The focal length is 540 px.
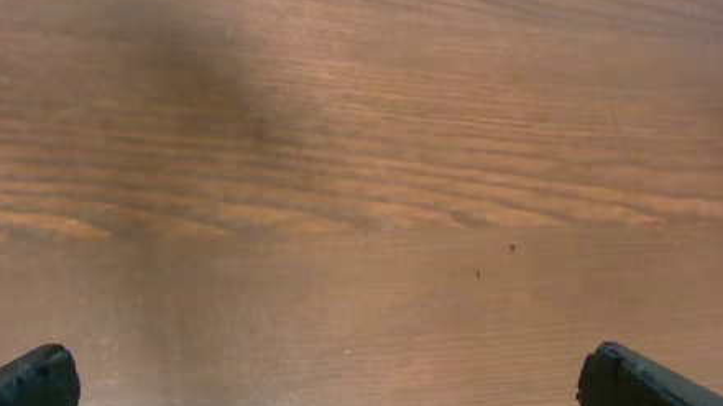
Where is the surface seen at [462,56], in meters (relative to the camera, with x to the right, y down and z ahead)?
(0.086, -0.126, 0.458)

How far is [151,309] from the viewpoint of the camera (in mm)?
324

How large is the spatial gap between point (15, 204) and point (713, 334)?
538 millimetres

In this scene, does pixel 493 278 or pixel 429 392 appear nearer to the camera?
pixel 429 392

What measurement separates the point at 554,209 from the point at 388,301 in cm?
16.7

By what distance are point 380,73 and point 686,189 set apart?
30.4cm

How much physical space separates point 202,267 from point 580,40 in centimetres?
40.4

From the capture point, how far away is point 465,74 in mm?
454

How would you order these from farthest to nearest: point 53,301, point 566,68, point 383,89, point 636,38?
1. point 636,38
2. point 566,68
3. point 383,89
4. point 53,301

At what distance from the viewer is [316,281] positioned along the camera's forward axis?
14.29 inches

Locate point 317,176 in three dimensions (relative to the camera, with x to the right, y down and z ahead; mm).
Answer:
(-32, -19, 384)

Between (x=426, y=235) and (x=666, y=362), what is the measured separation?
0.223 meters

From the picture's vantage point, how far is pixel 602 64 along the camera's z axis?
51.0cm

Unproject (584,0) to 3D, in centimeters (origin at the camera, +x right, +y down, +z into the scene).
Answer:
(21.8, -19.9, 52.7)

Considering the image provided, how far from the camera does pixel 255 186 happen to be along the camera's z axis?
36.7 centimetres

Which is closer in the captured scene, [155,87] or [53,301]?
[53,301]

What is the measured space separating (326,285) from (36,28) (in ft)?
0.866

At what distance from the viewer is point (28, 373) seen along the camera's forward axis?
7.9 cm

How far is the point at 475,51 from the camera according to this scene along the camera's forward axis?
46.5 centimetres

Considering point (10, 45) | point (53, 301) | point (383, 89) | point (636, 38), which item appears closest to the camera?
point (53, 301)

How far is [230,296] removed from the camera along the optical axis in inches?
13.45

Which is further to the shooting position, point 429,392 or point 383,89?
point 383,89

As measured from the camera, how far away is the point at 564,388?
0.402 meters
